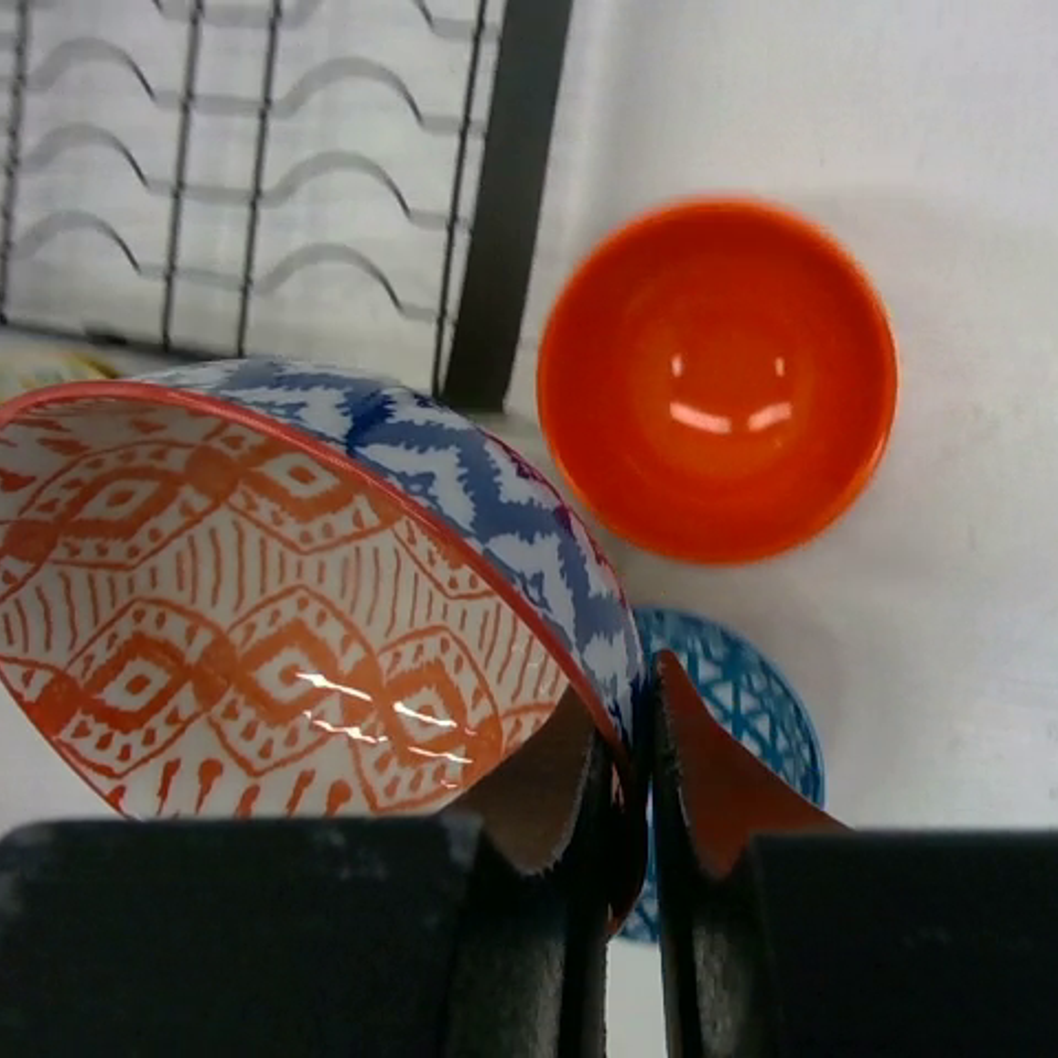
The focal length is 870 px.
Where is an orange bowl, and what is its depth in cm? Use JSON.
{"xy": [717, 358], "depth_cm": 29.9}
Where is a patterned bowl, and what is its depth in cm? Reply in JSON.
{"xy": [265, 589], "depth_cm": 16.0}
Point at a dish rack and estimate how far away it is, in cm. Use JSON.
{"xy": [181, 177], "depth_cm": 36.4}
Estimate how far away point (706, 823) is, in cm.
7.6
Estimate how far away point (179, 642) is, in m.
0.160
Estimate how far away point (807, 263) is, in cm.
26.6
